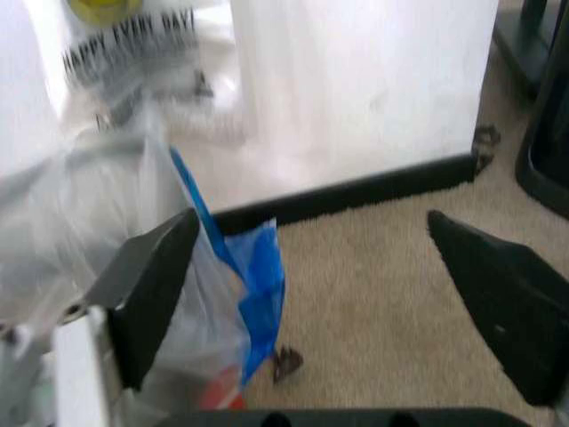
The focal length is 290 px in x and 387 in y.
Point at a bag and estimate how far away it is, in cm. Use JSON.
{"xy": [113, 53], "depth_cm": 36.9}
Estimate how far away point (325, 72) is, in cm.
44.5
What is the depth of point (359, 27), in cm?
42.0
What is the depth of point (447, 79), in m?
0.461
